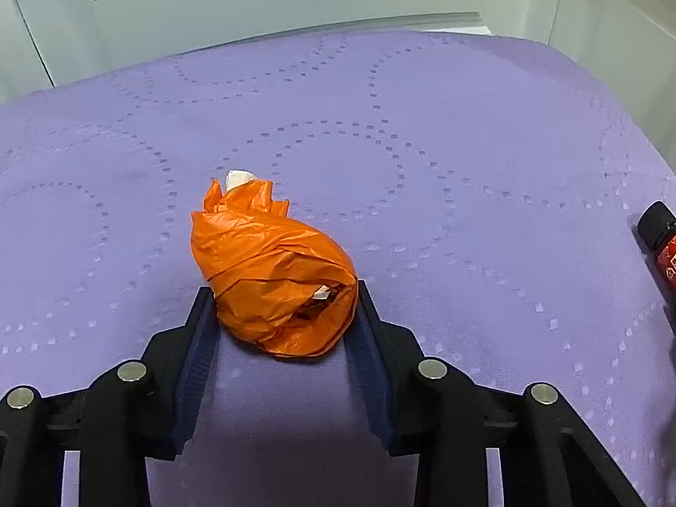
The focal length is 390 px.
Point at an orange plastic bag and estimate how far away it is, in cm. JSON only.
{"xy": [263, 262], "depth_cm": 10.4}
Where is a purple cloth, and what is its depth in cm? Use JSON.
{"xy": [17, 245], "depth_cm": 16.1}
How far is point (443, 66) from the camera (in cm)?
22.1
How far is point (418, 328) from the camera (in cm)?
12.0
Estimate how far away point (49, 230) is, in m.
0.166
